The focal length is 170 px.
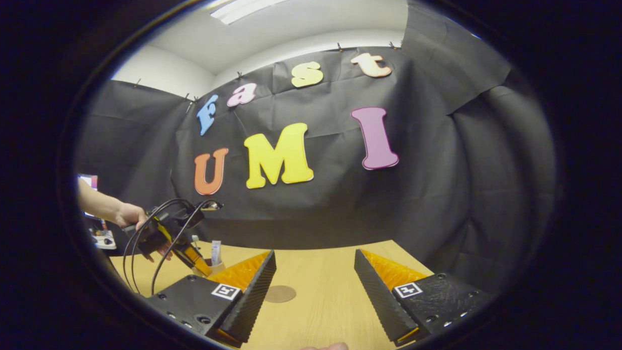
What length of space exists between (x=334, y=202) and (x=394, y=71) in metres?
0.90

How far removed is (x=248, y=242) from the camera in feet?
2.30

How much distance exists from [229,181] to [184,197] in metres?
0.53

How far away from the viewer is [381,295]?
0.06 m

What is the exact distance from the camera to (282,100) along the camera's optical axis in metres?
0.85

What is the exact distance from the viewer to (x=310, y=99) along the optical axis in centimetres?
79.1

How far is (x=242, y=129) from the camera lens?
881mm

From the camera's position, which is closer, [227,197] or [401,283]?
[401,283]

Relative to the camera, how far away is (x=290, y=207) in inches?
26.54

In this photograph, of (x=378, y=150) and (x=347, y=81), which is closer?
(x=378, y=150)

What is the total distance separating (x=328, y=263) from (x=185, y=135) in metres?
1.50

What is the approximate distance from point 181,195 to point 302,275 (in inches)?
44.07

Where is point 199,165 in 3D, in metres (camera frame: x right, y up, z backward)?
(-0.782, 0.086, -0.929)

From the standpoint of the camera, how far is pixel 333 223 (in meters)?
0.62

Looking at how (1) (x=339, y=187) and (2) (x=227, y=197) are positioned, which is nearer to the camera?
(1) (x=339, y=187)

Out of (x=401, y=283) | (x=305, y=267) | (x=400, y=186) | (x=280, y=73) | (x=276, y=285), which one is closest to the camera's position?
(x=401, y=283)

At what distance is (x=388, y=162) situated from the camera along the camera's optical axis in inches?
22.72

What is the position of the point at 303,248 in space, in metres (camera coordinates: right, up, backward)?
(-0.034, -0.370, -0.640)

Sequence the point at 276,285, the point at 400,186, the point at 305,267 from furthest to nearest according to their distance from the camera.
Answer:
the point at 400,186 > the point at 305,267 > the point at 276,285

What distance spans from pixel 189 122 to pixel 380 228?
171.1cm

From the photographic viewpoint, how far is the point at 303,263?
497 mm

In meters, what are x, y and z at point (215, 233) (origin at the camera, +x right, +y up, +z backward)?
(-0.558, -0.377, -0.751)

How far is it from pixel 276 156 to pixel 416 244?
787mm
